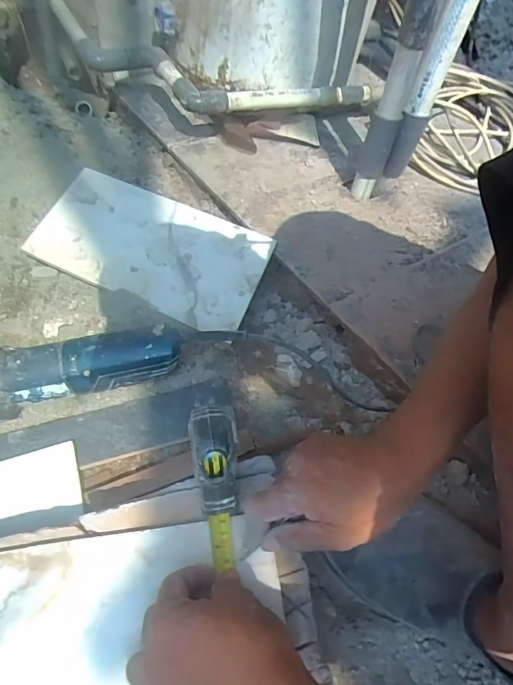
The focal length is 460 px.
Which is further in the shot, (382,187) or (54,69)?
(54,69)

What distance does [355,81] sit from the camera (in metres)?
1.08

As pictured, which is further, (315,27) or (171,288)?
(315,27)

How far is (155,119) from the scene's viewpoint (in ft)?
2.73

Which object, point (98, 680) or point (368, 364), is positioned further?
point (368, 364)

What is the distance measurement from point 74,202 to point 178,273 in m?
0.19

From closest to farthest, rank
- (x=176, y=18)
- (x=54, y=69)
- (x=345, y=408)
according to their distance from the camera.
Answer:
(x=345, y=408) → (x=176, y=18) → (x=54, y=69)

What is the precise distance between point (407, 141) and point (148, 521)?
2.130 ft

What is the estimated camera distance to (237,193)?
0.70 meters

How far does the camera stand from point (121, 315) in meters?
0.55

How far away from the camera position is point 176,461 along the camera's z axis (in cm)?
47.5

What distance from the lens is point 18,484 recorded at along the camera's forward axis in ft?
1.47

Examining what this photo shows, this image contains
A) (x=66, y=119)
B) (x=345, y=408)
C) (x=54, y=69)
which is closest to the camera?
(x=345, y=408)

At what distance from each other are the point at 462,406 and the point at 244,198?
482 millimetres

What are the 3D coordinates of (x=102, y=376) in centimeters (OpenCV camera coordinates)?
(-15.7, 3.5, 47.0)

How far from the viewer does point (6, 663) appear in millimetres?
316

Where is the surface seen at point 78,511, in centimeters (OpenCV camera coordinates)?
(-16.9, 16.0, 43.4)

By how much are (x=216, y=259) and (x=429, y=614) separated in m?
0.45

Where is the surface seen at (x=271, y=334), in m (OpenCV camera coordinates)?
(0.020, -0.011, 0.607)

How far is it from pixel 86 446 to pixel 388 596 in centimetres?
32.0

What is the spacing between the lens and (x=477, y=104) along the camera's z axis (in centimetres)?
90.9

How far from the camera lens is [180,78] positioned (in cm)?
73.0

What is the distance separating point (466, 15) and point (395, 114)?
5.43 inches
